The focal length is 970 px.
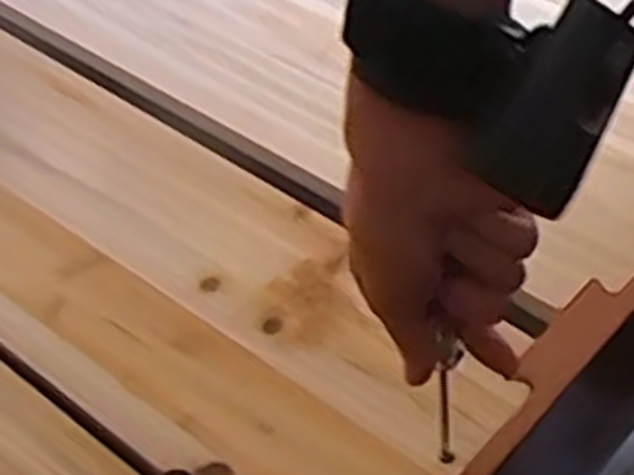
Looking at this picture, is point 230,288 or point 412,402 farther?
point 230,288

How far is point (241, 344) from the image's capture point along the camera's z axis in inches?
22.50

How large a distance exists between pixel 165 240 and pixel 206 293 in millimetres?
56

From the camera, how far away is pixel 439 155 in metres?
0.35

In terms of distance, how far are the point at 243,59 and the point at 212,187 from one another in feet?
0.46

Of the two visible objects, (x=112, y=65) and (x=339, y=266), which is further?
(x=112, y=65)

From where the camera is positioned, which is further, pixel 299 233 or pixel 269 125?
pixel 269 125

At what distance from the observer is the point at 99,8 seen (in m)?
0.84

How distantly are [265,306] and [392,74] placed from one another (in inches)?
10.55

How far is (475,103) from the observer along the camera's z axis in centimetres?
33.6

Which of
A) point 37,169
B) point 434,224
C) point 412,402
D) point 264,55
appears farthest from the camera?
point 264,55

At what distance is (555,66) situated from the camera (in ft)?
1.06

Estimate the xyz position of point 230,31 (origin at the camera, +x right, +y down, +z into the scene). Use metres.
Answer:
(-0.065, -0.160, 0.802)

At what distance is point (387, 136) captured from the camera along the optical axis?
1.151 feet

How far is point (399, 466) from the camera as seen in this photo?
1.612 feet

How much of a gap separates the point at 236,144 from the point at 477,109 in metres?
0.39

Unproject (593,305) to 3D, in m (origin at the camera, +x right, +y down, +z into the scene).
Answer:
(0.159, 0.039, 0.548)

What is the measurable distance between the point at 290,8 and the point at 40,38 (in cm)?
19.3

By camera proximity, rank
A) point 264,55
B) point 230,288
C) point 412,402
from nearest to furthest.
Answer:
point 412,402 → point 230,288 → point 264,55

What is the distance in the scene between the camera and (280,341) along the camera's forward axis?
568mm

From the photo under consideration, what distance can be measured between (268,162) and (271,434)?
22.7 cm

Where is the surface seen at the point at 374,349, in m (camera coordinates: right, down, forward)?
(0.032, 0.063, 0.553)

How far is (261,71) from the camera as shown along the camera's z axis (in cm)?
76.0
